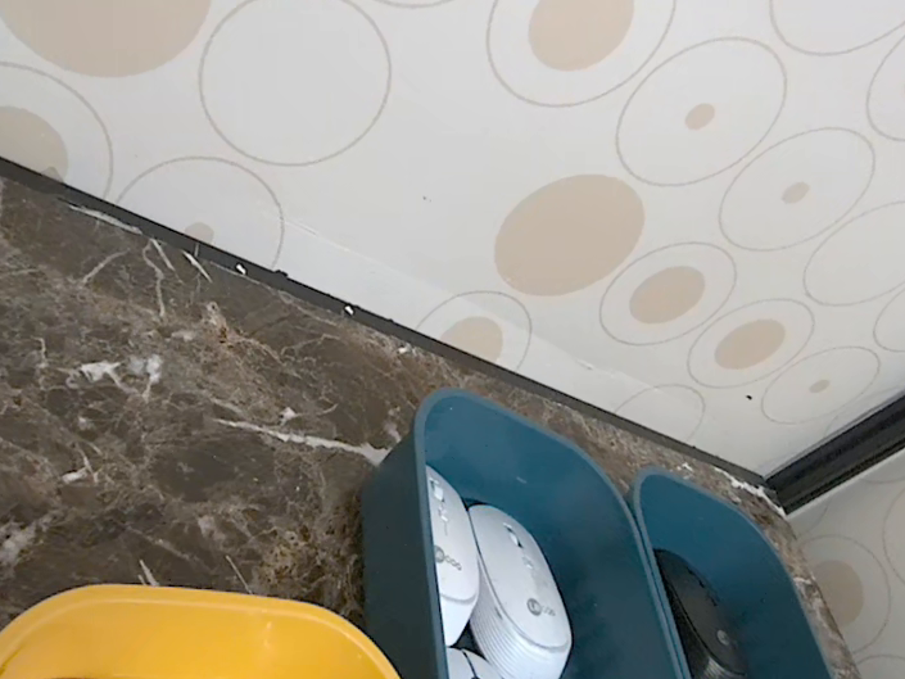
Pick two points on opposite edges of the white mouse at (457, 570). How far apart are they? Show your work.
Physical size ≈ 7.4 cm
Edge pixels: (447, 481), (464, 629)
Size in the image = √((464 - 447)² + (629 - 481)²) = 149 px
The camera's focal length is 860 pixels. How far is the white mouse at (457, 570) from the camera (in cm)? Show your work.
Depth = focal length × physical size / size in the image = 860 × 7.4 / 149 = 42.7 cm
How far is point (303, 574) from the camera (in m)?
0.405
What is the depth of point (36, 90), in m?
0.443
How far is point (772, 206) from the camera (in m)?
0.598
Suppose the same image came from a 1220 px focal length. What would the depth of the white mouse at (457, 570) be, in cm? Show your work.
Depth = focal length × physical size / size in the image = 1220 × 7.4 / 149 = 60.6 cm
